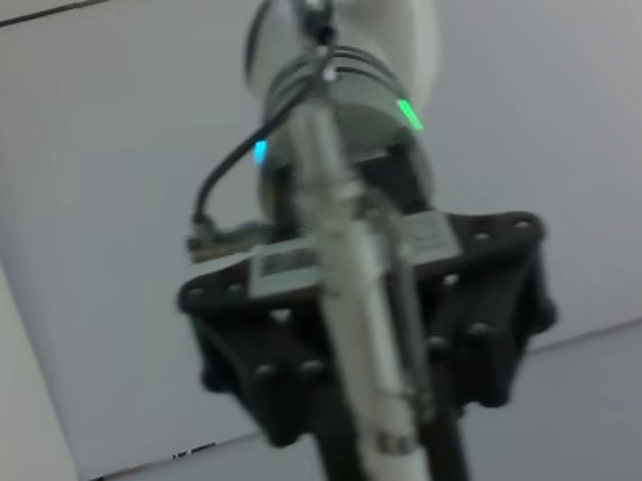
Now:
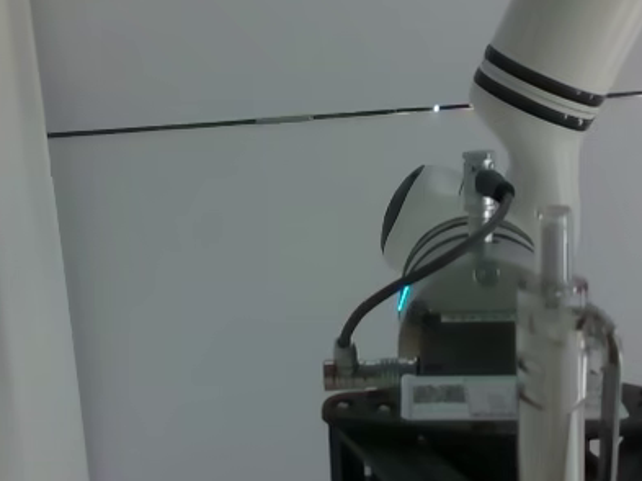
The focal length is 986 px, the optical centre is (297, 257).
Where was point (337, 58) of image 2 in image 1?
out of view
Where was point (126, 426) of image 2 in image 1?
[70, 318]
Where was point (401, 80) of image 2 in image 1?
out of view
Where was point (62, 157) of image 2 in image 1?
out of view
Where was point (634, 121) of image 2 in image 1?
out of view
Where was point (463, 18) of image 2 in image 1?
out of view
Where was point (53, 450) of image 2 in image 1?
out of view
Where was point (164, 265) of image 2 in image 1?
[71, 154]
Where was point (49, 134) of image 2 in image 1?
out of view
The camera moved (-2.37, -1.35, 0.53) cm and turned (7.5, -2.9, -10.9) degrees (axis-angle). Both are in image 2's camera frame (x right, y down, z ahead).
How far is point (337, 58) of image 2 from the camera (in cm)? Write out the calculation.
Same point in image 1: out of view, so can't triangulate
Depth ≈ 77.7 cm
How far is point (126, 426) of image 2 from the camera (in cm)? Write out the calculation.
Same point in image 1: (70, 318)
Lens distortion: small
With the camera's turn undone = (70, 318) rotated by (-7.5, 2.9, 10.9) degrees = (99, 407)
Parallax in x = 99 − 126 = -27 px
Pixels from centre = 99 − 297 = -198 px
Depth = (focal length × move right − pixels from centre × move ahead) ÷ parallax = (986 × (-2.37) − (-198) × 0.53) ÷ (-27) = (-2336.82 − (-104.94)) ÷ (-27) = -2231.88 ÷ (-27) = 82.7 cm
